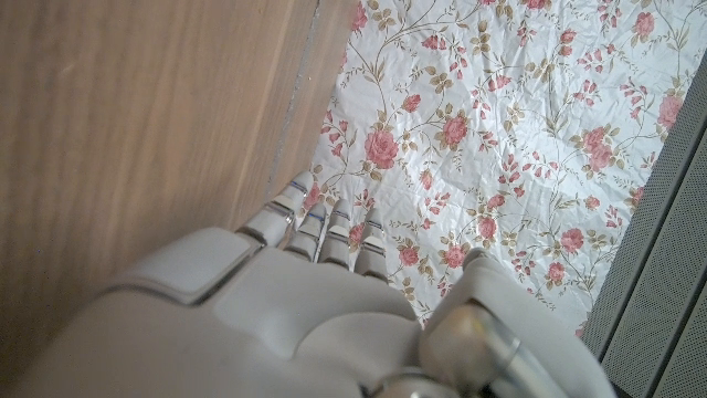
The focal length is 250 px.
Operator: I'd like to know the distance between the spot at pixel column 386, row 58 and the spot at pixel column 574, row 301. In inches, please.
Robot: Around 29.1 inches.
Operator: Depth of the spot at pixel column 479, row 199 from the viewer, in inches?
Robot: Around 23.5 inches.
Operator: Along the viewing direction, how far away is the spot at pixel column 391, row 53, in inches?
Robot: Around 21.5 inches.
